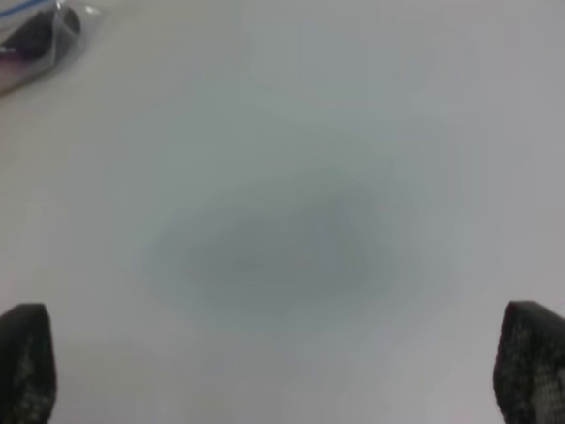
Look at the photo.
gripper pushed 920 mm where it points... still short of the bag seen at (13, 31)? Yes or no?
No.

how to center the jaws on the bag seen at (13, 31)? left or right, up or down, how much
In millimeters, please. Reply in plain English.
Approximately 198 mm left and 13 mm up.

